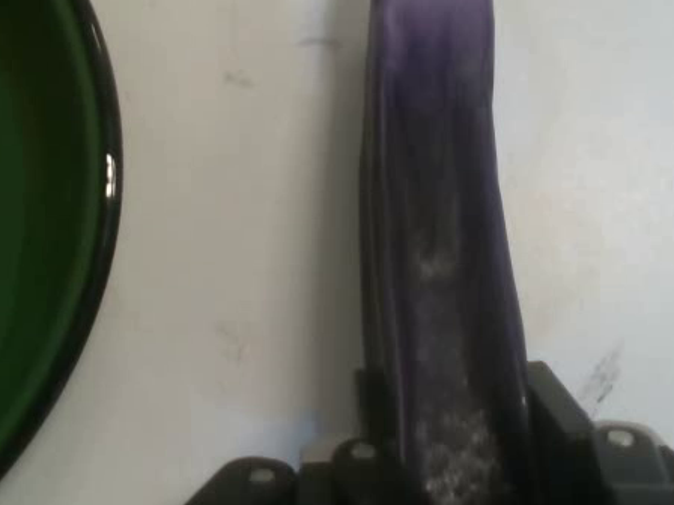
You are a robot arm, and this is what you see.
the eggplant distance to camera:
18.6 cm
